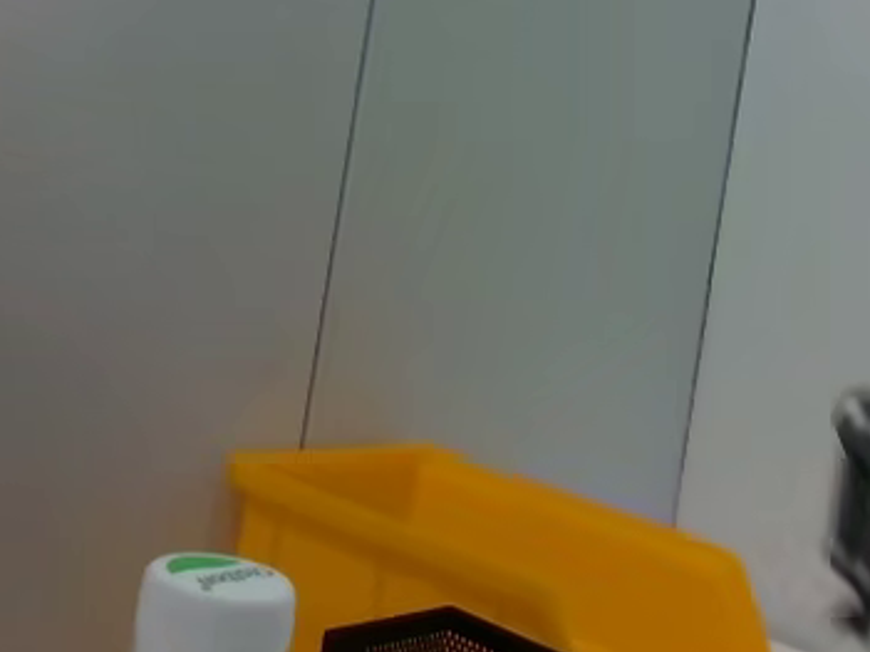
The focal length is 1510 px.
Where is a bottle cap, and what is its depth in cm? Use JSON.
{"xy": [211, 608], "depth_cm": 29.9}
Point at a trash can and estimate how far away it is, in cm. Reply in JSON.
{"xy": [504, 534], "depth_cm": 73.0}
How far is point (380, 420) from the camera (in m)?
0.774
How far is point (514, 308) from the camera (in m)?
0.859
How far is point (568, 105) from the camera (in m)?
0.880
